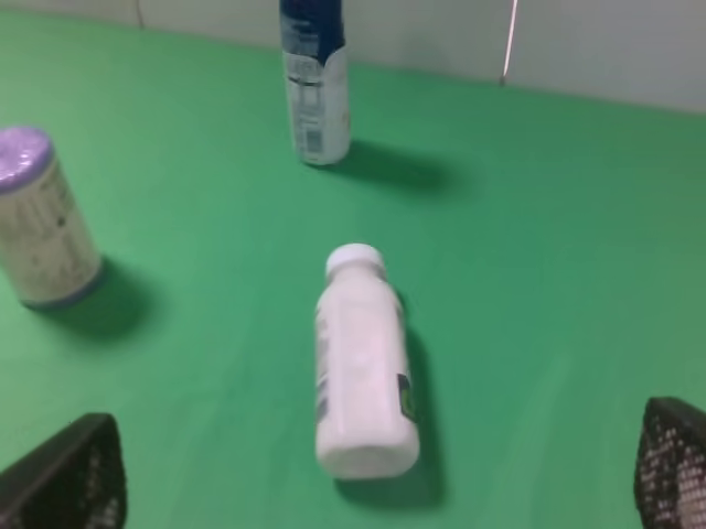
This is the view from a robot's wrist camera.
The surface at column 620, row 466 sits 0.371 metres from the camera.
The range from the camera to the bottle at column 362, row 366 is 0.370 metres.
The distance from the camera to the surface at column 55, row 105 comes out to 0.655 metres.
